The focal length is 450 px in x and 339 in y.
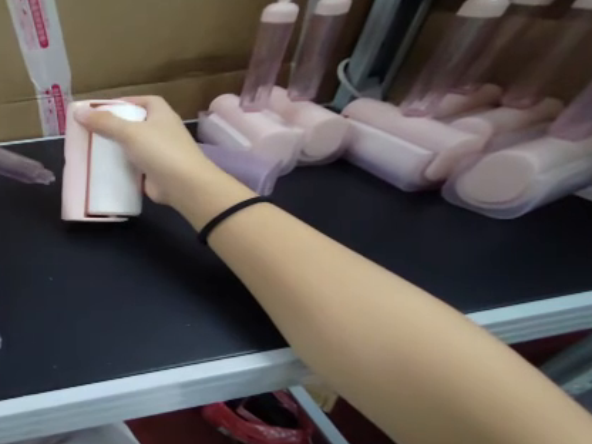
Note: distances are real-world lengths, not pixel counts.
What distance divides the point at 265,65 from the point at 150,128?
6.29 inches

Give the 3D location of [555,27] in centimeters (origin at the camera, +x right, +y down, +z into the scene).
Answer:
(16.8, -19.1, 47.9)

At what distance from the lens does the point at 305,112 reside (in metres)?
0.454

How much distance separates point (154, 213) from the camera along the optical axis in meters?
0.355

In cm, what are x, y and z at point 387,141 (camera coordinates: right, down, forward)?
(6.5, -8.7, 45.4)

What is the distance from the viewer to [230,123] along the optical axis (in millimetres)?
440

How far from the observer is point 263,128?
0.410 m

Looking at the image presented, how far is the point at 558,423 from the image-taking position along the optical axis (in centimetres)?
22.8

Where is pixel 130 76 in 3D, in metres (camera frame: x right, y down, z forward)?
(-0.161, -0.213, 0.480)

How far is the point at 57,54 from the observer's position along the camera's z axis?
415mm

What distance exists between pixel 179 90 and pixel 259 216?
0.339m

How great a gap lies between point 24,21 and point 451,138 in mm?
380

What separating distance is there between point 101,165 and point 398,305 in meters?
0.201

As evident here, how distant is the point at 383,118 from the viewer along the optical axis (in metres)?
0.465

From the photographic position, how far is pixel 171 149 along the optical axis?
0.921 feet

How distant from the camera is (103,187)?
0.993 ft
